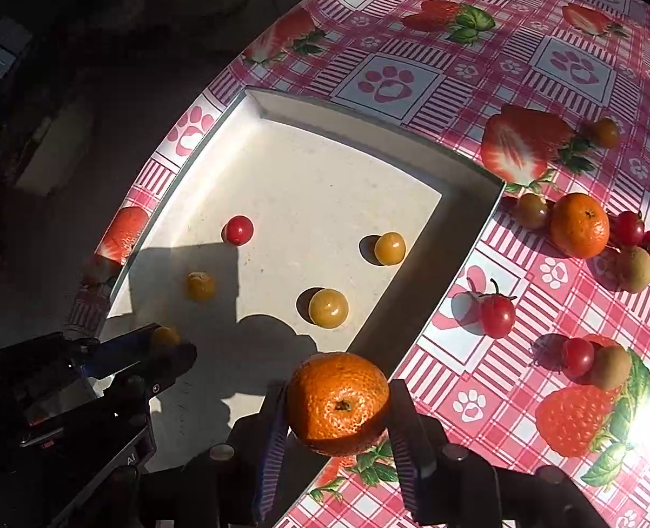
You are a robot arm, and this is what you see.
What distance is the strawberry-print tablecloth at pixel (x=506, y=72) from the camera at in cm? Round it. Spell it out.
Twenty-two centimetres

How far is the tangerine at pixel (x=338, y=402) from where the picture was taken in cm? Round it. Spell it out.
Ten centimetres

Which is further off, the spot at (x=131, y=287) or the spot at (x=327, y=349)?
The spot at (x=131, y=287)

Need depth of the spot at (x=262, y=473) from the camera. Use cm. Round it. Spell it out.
Seven centimetres

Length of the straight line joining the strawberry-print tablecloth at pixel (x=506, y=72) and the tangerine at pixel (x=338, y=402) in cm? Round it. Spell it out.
Twenty-eight centimetres

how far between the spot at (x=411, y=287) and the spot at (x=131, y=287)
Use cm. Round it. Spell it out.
Twenty-two centimetres

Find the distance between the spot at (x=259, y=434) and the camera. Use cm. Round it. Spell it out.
Eight centimetres

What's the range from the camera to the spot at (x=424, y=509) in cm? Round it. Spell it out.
Six centimetres

